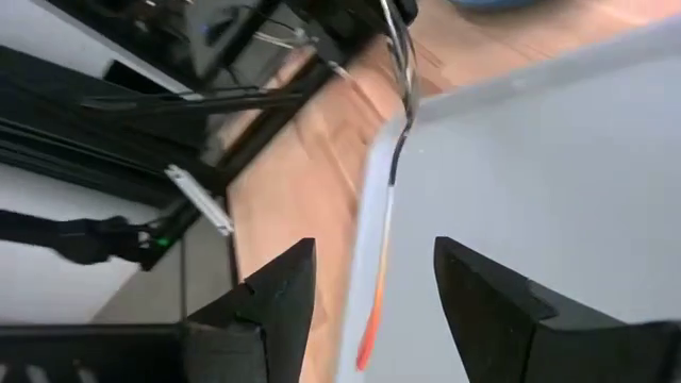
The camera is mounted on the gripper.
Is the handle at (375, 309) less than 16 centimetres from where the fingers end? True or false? false
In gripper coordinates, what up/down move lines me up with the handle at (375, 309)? 18.0 centimetres down
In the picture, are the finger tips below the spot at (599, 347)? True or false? false
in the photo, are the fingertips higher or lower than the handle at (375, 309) higher
